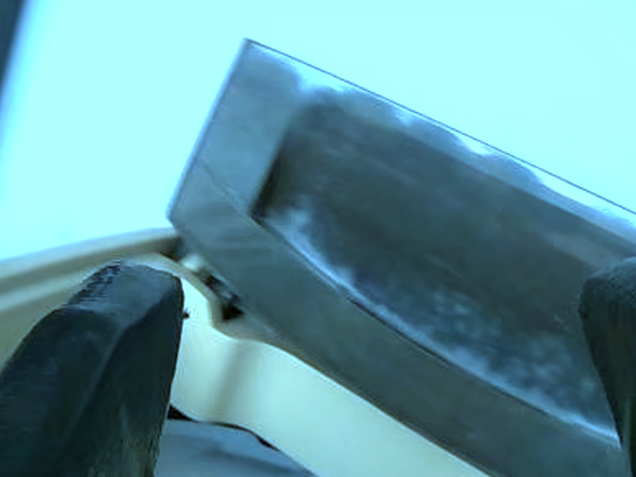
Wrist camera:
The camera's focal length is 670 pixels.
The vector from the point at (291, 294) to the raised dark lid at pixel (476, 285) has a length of 10.8 centimeters.
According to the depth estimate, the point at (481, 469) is 36.2 centimeters from the camera.
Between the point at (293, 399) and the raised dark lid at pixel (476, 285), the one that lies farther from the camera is the point at (293, 399).
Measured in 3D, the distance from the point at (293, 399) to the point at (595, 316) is 33.1 centimeters.
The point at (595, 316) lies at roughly 9.8 centimeters from the camera.
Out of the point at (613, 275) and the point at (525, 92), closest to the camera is the point at (613, 275).
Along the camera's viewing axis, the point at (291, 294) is 39.4 centimeters out.
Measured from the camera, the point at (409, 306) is 37.3 centimeters away.
